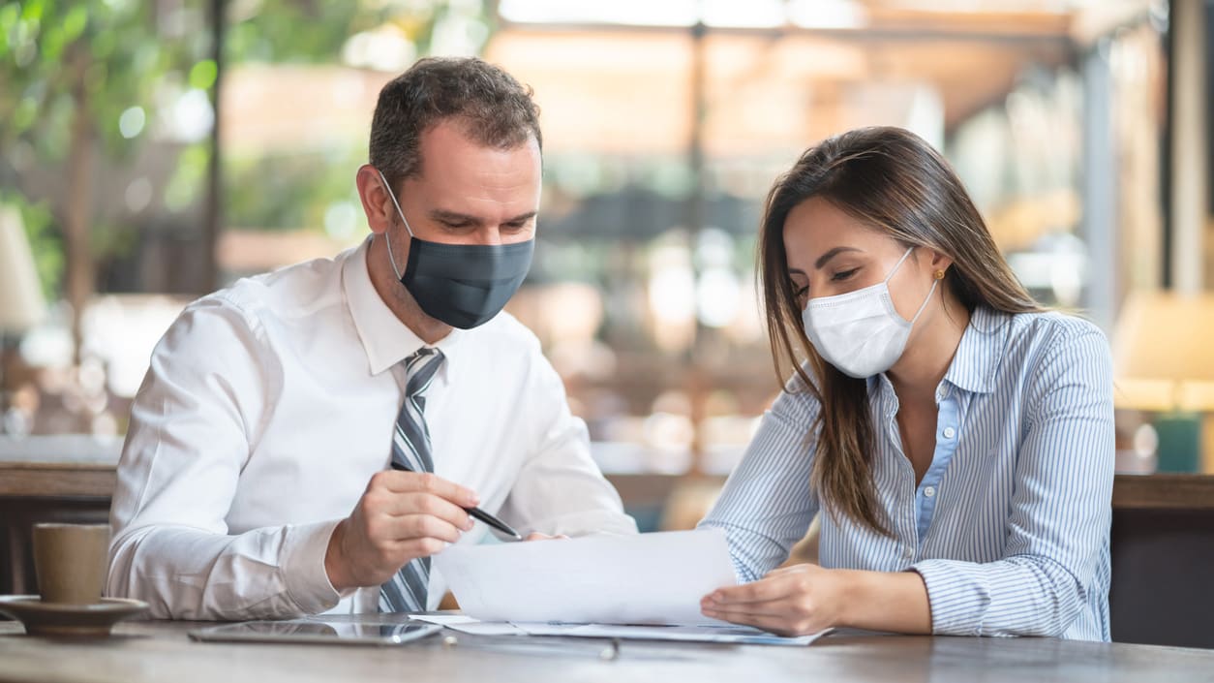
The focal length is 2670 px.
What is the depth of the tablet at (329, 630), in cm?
238.6
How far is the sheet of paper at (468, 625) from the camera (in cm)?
249.2
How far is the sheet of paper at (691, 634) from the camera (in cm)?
244.4
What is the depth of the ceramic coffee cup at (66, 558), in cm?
233.8
